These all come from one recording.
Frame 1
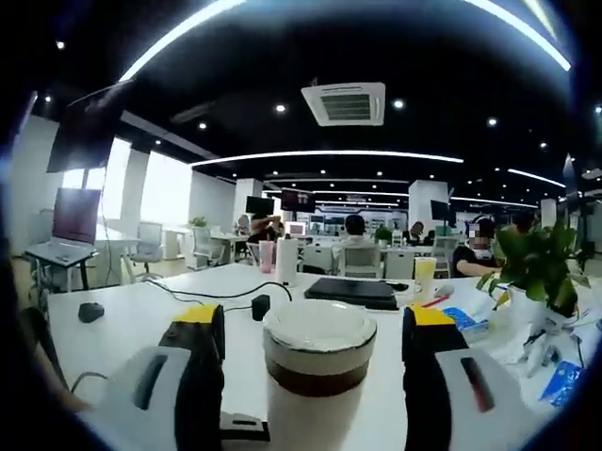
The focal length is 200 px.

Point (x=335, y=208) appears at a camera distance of 5.49 m.
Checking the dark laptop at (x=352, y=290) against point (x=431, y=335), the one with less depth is point (x=431, y=335).
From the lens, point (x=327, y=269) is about 2.71 m away.
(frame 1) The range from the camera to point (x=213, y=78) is 1.97 m.
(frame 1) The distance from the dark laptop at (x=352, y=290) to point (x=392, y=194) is 5.20 m.
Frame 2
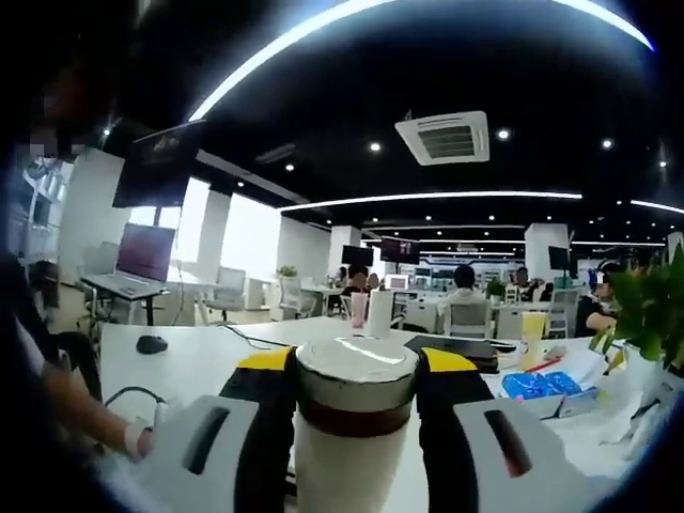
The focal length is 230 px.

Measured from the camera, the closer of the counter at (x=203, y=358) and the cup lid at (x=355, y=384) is the cup lid.
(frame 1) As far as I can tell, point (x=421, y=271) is 0.59 m from the camera.
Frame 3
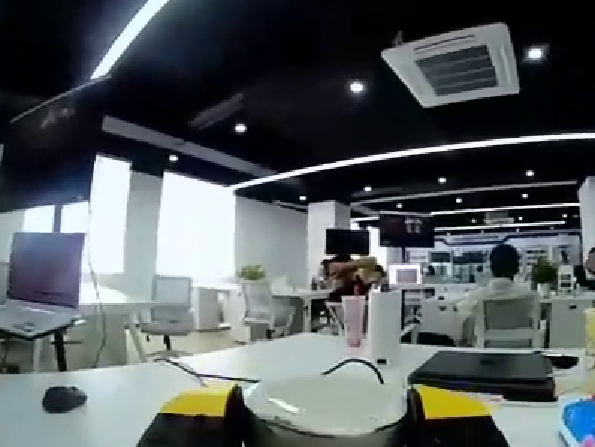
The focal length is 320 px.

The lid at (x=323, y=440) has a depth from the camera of 0.07 m.
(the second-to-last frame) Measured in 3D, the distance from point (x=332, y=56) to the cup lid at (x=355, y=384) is 2.37 m.
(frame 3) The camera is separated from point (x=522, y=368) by 0.52 m.
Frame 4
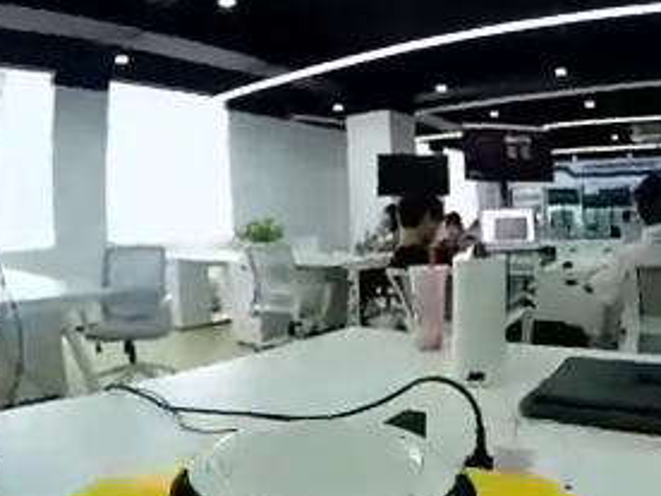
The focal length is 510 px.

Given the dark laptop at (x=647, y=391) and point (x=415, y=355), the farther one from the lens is point (x=415, y=355).
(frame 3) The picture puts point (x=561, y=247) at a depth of 4.44 m.
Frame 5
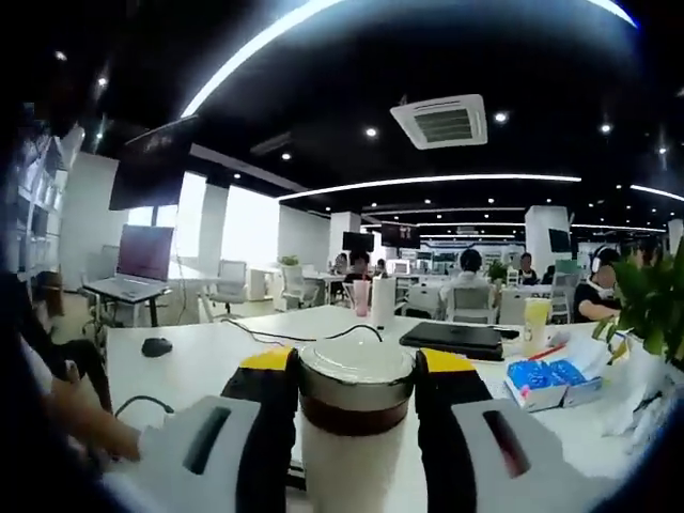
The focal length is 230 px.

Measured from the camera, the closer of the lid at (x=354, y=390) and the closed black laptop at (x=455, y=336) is the lid.
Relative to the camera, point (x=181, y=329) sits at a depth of 0.56 m.
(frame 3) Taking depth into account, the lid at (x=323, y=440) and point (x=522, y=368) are 0.73 m apart.
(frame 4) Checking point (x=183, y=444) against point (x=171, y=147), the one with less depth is point (x=183, y=444).
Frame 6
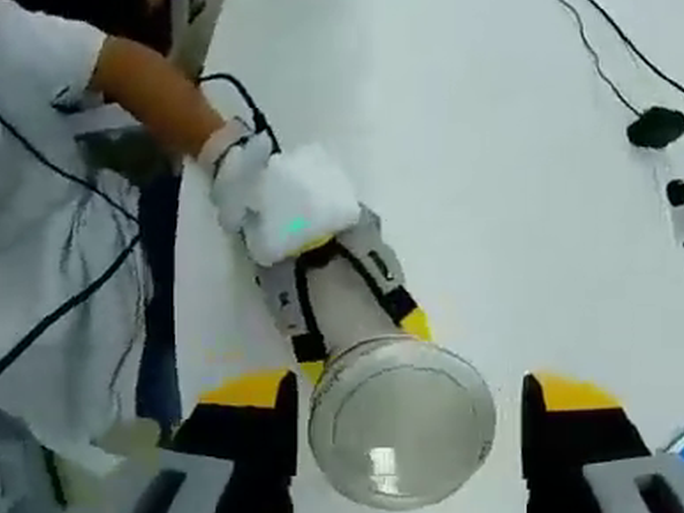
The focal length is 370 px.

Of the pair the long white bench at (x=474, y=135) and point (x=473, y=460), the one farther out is the long white bench at (x=474, y=135).
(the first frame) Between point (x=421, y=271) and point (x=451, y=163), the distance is 4.63 m.
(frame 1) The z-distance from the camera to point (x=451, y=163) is 3.56 m.
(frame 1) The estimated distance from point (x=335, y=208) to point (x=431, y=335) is 5.53 m.
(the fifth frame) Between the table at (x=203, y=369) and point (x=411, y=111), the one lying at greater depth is point (x=411, y=111).
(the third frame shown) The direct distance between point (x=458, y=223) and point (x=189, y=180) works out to 5.10 m.
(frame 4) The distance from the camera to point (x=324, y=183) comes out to 6.90 m.
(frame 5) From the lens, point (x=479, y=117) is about 1.80 m away.
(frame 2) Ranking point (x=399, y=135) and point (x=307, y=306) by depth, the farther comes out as point (x=307, y=306).
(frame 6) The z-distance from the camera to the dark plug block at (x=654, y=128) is 0.31 m.
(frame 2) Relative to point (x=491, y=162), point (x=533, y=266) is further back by 1.10 m.
